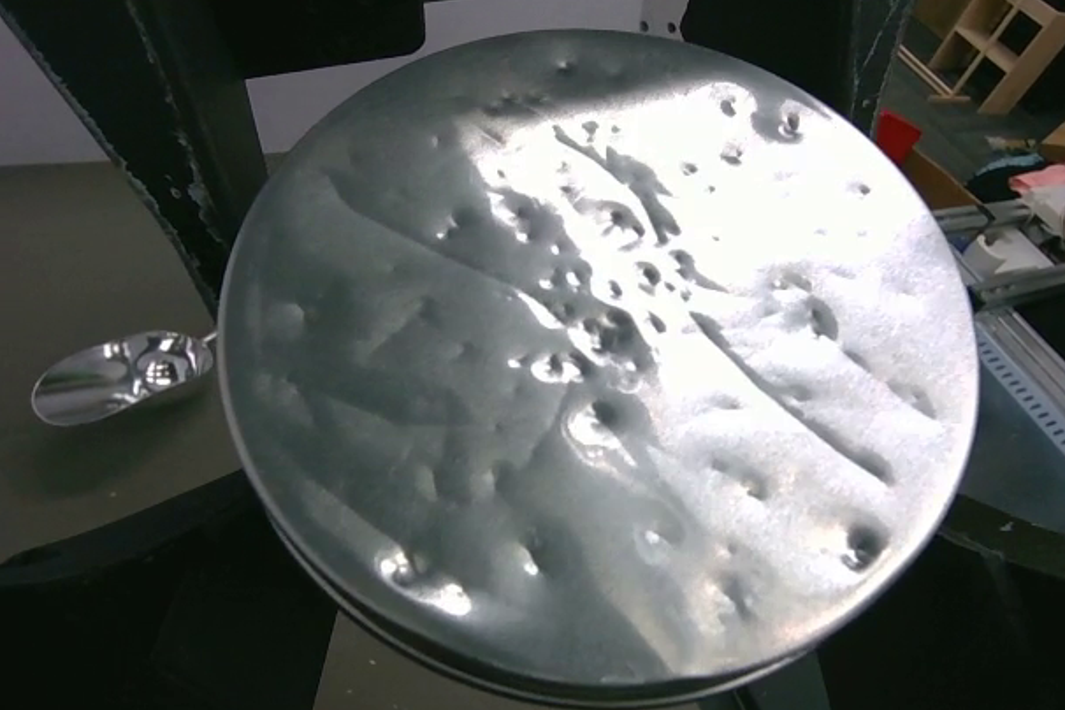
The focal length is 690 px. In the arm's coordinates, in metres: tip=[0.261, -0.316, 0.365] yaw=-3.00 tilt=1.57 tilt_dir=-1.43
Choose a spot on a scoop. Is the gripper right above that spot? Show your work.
Scoop: at (123, 376)
Spot straight below the gripper: (566, 428)
Error right in the picture: about -0.249 m
Error up in the picture: about 0.195 m
Picture right, in the arm's axes = (cos(yaw), sin(yaw)) = (cos(-3.00), sin(-3.00)) = (-0.990, -0.141)
Picture up, in the arm's axes = (-sin(yaw), cos(yaw)) = (0.141, -0.990)
Move = error right * picture right + error up * picture up = -0.249 * (-0.990, -0.141) + 0.195 * (0.141, -0.990) = (0.274, -0.158) m
Target = tip + move = (0.261, -0.316) + (0.274, -0.158) = (0.535, -0.474) m
Length of the move = sqrt(0.274^2 + (-0.158)^2) = 0.316 m
Lined up (within 0.02 m)? 0.316 >= 0.02, so no
